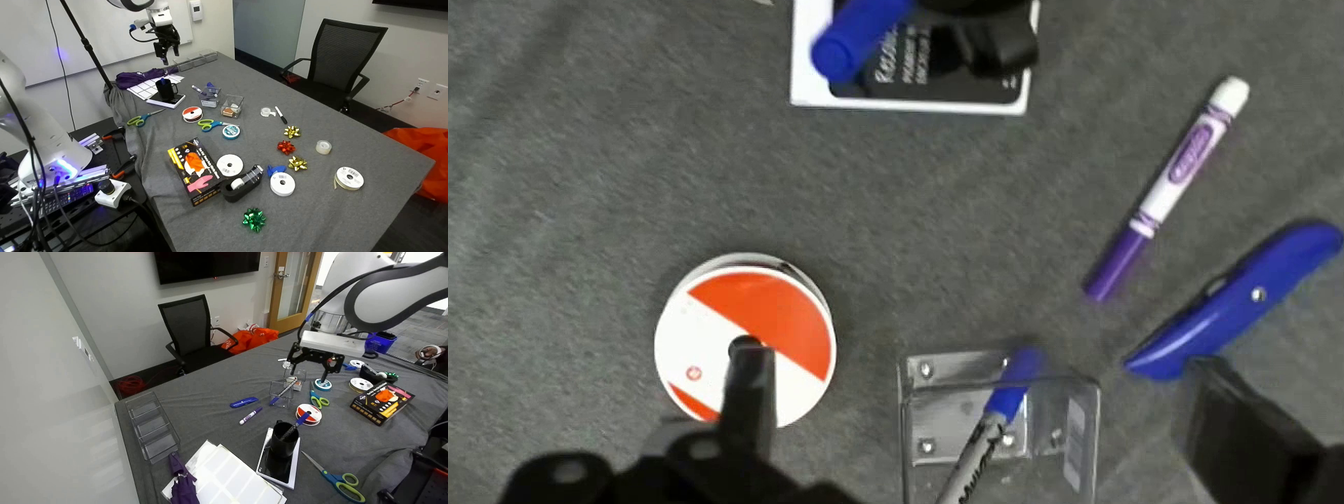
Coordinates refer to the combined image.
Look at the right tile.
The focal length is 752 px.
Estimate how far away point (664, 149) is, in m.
0.404
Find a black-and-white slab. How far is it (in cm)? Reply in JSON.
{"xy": [918, 74], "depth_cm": 39.5}
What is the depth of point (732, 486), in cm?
10.7
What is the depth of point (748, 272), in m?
0.401
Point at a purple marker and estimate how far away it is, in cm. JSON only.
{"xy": [1168, 188], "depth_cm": 41.8}
